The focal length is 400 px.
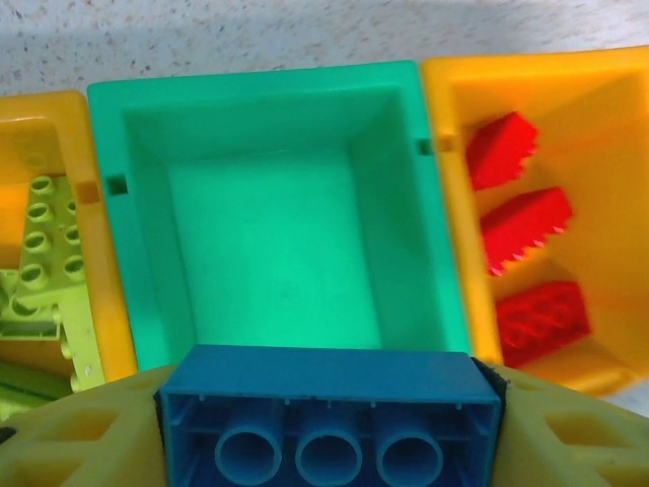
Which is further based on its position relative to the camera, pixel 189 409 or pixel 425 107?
pixel 425 107

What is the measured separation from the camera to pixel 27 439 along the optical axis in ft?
0.202

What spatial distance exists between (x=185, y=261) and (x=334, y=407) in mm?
151

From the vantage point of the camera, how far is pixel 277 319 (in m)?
0.213

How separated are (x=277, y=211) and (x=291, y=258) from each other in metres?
0.026

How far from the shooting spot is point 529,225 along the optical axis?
0.698 ft

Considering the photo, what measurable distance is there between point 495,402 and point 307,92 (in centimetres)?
11.8

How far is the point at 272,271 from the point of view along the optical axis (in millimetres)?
213

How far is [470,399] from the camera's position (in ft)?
0.236

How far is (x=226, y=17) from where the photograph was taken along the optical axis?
0.709 ft

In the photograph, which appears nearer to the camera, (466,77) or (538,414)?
(538,414)

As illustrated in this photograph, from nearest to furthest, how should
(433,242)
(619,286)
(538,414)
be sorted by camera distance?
(538,414) < (433,242) < (619,286)

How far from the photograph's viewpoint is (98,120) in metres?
0.130

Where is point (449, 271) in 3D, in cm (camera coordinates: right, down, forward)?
(4.9, 1.1, 15.3)

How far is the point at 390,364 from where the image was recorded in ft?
0.267

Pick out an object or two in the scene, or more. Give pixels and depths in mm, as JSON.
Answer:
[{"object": "blue lego", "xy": [331, 407], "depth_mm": 74}]

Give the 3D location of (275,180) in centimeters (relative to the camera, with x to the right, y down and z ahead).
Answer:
(-2.7, -3.4, 21.5)

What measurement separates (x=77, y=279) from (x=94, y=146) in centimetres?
6.0
